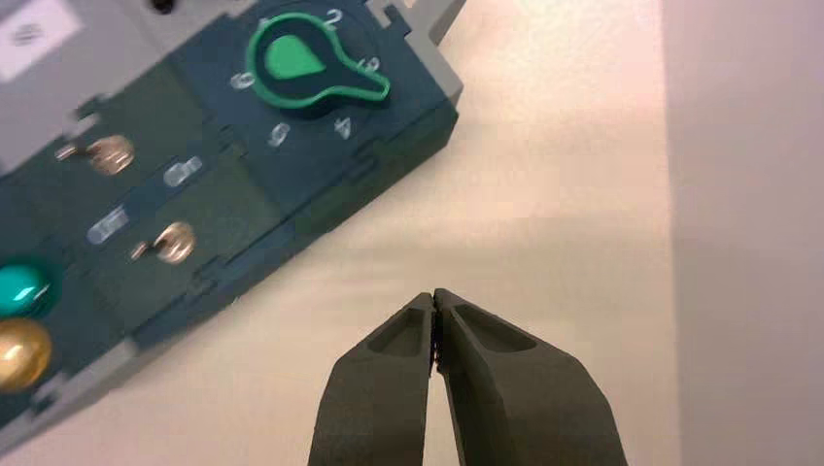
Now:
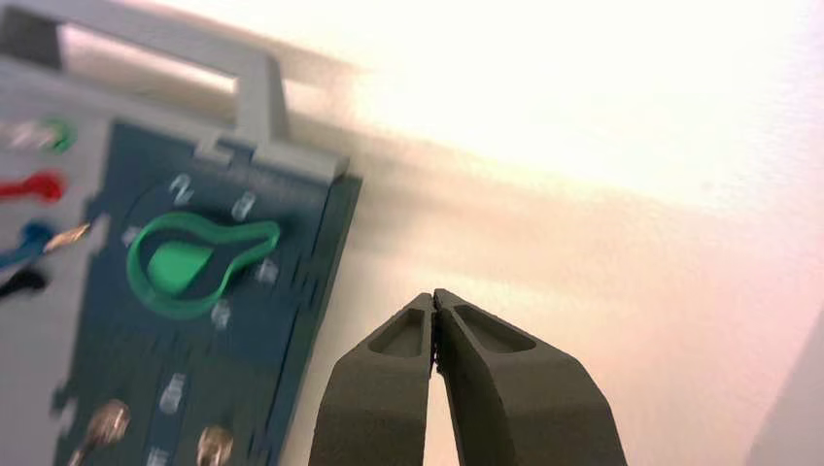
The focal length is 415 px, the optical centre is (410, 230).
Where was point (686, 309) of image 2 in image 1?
[514, 107]
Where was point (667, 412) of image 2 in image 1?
[550, 224]
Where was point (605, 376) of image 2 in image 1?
[462, 205]
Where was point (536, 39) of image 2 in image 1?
out of view
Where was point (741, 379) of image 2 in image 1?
[614, 162]
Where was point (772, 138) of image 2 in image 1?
out of view
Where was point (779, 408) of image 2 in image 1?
[674, 180]
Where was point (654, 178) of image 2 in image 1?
out of view
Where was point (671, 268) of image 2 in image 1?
[477, 72]
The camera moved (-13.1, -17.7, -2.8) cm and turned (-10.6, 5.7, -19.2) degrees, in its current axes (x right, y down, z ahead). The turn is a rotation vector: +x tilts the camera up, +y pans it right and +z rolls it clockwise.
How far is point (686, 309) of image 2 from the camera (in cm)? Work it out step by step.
Match in image 1: (514, 107)
Lens distortion: small
Corrected for the turn = (514, 107) rotated by (10.6, -5.7, 19.2) degrees = (526, 61)
Shift in y = 61 − 309 = -248 px
Pixels from centre = 61 − 230 = -169 px
Depth = (focal length × move down − pixels from centre × move ahead) / shift = (415 × (-17.7) − (-169) × (-2.8)) / (-248) = (-7345.5 − 473.2) / (-248) = -7818.7 / (-248) = 31.5 cm
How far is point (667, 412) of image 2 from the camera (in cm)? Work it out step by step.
Match in image 1: (550, 224)
Lens distortion: small
Corrected for the turn = (550, 224) rotated by (10.6, -5.7, 19.2) degrees = (514, 188)
Shift in y = 188 − 412 = -224 px
Pixels from centre = 188 − 230 = -42 px
Depth = (focal length × move down − pixels from centre × move ahead) / shift = (415 × (-17.7) − (-42) × (-2.8)) / (-224) = (-7345.5 − 117.6) / (-224) = -7463.1 / (-224) = 33.3 cm
